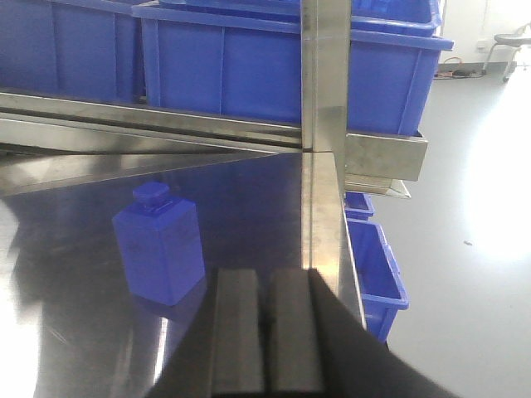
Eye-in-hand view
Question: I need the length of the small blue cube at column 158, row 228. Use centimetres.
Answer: 9.4 cm.

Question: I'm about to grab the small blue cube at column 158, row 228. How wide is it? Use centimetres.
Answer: 5.9 cm.

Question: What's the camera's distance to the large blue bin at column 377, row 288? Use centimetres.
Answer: 114.8 cm.

